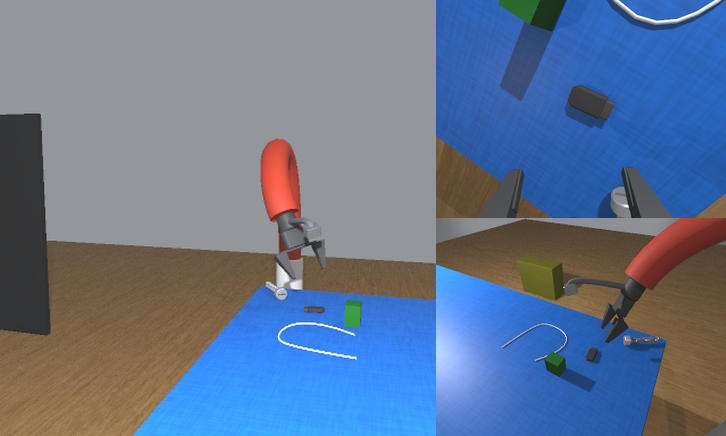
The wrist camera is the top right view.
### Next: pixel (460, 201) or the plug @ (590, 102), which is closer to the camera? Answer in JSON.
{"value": "plug @ (590, 102)"}

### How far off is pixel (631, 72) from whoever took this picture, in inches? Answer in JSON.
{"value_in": 7.1}

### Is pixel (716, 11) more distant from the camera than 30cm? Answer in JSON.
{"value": false}

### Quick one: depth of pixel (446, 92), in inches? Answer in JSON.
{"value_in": 9.4}

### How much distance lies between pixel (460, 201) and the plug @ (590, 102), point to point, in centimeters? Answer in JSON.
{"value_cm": 191.1}

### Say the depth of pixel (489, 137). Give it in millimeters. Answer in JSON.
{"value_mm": 245}

